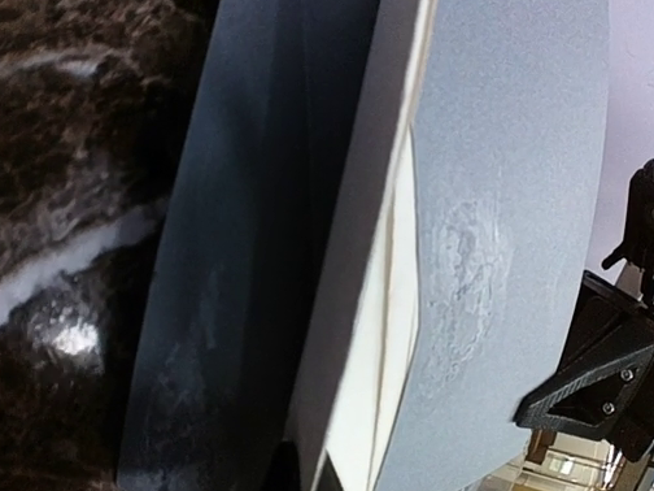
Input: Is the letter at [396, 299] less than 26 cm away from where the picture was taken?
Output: Yes
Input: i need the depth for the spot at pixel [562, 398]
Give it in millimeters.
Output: 171 mm
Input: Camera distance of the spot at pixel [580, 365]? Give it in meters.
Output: 0.173 m
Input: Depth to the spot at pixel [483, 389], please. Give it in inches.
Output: 5.8 in
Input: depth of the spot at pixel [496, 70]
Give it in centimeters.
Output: 10.9 cm
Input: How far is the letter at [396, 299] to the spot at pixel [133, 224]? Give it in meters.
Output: 0.071 m
